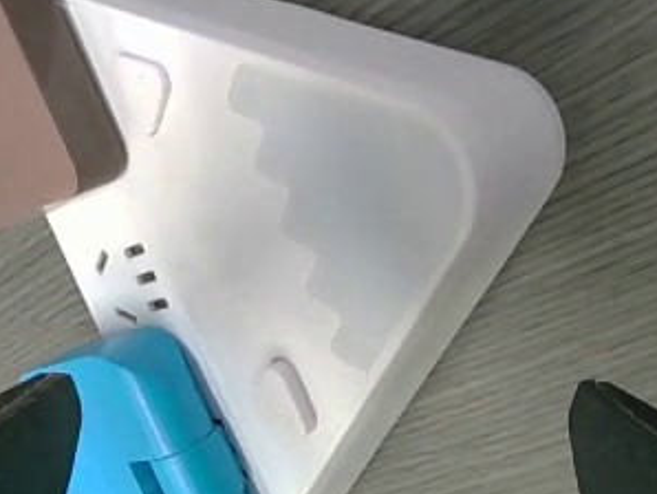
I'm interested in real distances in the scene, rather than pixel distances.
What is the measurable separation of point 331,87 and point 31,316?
159mm

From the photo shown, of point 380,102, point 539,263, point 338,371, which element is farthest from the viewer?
point 539,263

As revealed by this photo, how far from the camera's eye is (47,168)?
0.526 ft

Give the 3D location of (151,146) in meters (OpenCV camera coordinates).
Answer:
(-0.034, -0.019, 0.169)

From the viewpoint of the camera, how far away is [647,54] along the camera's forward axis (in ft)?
0.522

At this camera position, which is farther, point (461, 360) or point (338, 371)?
point (461, 360)

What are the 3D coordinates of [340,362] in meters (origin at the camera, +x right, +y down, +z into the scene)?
(0.002, 0.021, 0.158)

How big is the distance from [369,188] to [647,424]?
0.183 ft

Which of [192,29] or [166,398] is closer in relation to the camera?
[192,29]

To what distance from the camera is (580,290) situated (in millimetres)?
177

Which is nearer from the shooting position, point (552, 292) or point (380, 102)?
point (380, 102)

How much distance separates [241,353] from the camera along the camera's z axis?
6.88 inches

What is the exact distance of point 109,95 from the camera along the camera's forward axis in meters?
0.171

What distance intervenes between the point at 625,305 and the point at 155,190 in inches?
3.83

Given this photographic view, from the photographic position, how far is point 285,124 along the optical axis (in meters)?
0.147

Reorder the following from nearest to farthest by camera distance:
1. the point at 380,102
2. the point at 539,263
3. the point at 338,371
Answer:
the point at 380,102 < the point at 338,371 < the point at 539,263

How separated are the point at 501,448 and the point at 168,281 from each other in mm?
84

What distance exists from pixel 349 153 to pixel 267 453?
0.071 meters

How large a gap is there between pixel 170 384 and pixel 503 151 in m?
0.087

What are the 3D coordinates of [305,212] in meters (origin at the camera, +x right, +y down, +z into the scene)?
(-0.004, -0.006, 0.152)

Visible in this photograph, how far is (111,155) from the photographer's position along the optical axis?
171 millimetres

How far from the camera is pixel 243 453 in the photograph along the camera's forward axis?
18.4 cm

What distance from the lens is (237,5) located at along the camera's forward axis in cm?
16.8
